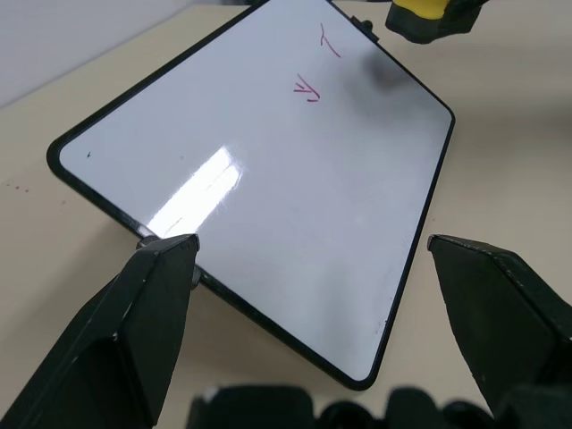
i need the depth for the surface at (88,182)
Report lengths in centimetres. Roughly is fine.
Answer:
16 centimetres
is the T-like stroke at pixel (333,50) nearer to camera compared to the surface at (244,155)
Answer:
no
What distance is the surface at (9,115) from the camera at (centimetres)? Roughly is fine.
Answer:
41 centimetres
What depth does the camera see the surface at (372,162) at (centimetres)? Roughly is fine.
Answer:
26 centimetres
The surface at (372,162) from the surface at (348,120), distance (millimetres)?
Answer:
37 millimetres
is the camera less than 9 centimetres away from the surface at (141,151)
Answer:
no
